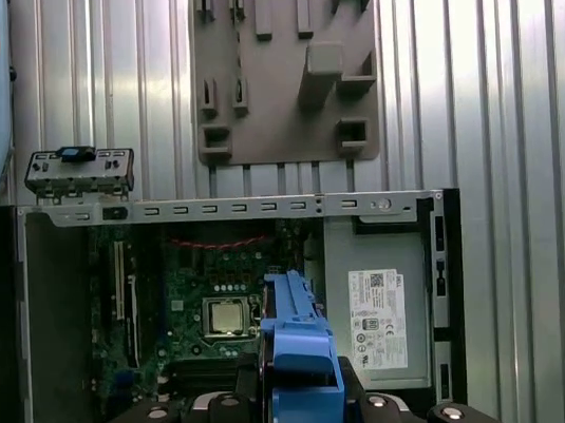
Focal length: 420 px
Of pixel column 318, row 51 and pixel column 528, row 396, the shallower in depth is pixel column 318, row 51.
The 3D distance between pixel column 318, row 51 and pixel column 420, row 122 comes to 7.9 in.
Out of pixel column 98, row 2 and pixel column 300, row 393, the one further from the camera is pixel column 98, row 2.
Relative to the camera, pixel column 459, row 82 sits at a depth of 19.1 in.
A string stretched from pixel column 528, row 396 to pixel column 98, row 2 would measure 26.9 in.
